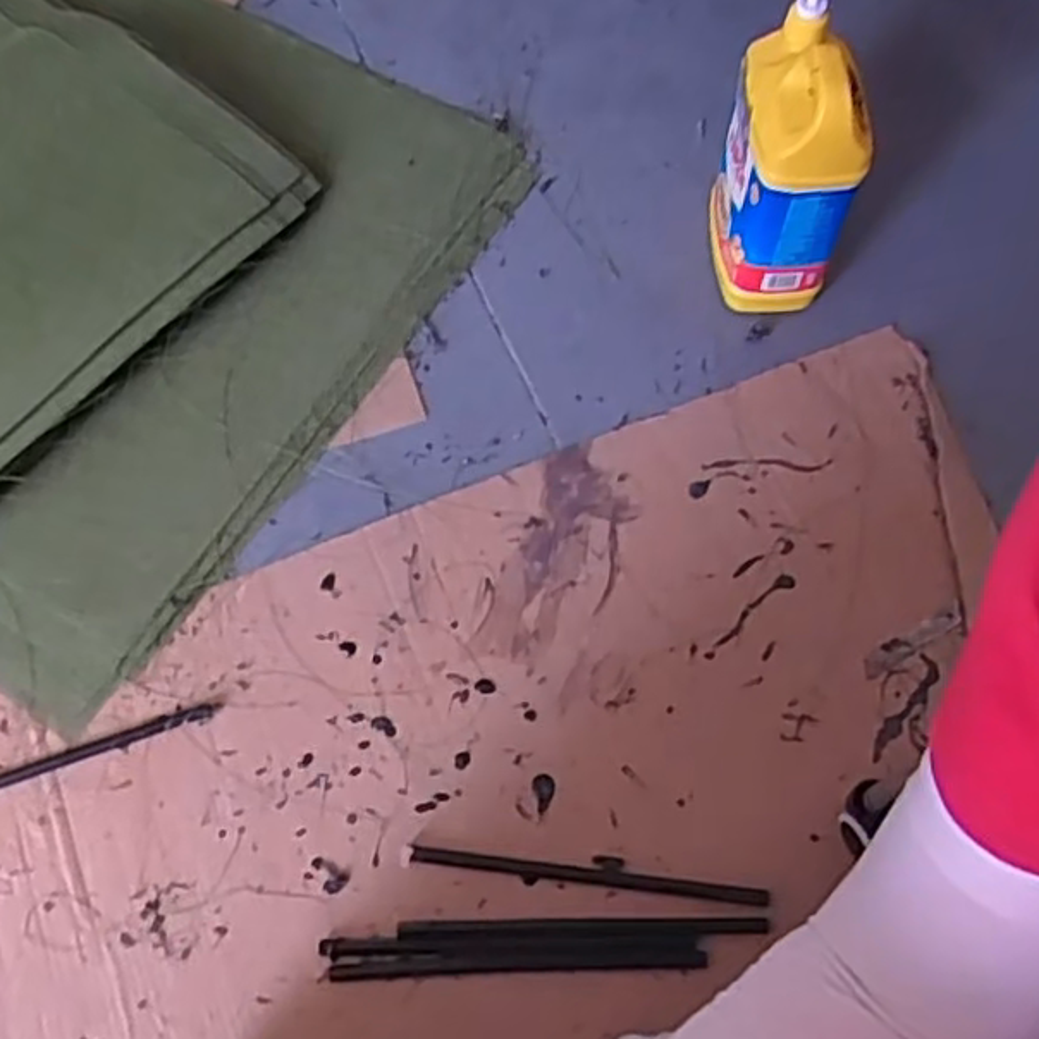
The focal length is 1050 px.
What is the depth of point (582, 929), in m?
0.760
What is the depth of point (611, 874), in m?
0.774
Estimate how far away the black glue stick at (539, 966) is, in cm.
75.6
